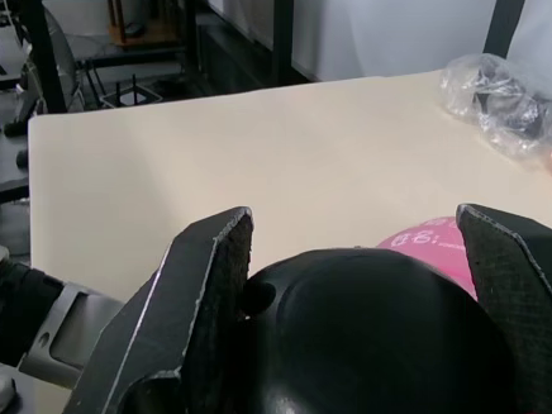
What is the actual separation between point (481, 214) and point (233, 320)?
46 millimetres

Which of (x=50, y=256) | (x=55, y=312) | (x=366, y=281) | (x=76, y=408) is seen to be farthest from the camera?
(x=50, y=256)

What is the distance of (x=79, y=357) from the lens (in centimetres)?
32.2

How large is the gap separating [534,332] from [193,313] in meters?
0.046

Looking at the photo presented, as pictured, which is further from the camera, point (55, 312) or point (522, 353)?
point (55, 312)

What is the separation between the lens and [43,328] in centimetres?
31.7

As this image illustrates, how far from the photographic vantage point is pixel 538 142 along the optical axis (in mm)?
659

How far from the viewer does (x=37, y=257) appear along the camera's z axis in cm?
51.5

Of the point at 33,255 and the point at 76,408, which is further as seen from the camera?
the point at 33,255

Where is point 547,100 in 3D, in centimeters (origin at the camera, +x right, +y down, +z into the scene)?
(39.1, -15.3, 67.8)

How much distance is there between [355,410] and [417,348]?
0.51 inches

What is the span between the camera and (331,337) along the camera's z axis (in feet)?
0.227

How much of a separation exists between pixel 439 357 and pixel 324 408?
1.8cm

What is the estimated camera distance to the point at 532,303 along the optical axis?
0.067m

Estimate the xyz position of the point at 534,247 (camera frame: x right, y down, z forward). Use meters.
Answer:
(0.037, 0.006, 0.069)

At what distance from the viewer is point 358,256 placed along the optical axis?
8.3 centimetres

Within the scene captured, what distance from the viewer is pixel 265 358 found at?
0.230ft

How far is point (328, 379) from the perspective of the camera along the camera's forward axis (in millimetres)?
66

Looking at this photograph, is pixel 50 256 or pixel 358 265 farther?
pixel 50 256

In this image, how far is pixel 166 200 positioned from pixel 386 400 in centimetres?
55.0

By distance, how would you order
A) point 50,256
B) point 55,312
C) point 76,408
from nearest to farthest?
point 76,408 → point 55,312 → point 50,256

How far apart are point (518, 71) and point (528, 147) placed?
0.518 ft

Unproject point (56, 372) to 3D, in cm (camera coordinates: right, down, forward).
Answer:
(-13.7, 10.4, 31.9)
